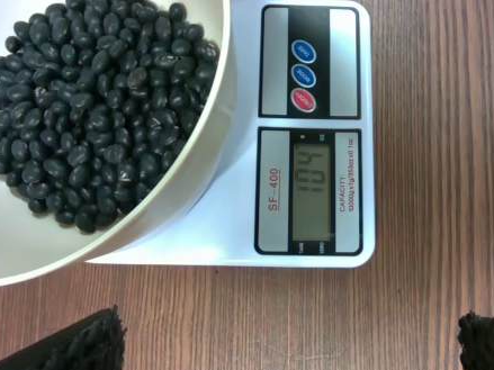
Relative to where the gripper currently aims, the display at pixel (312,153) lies 0.6 cm right and 1.0 cm up.
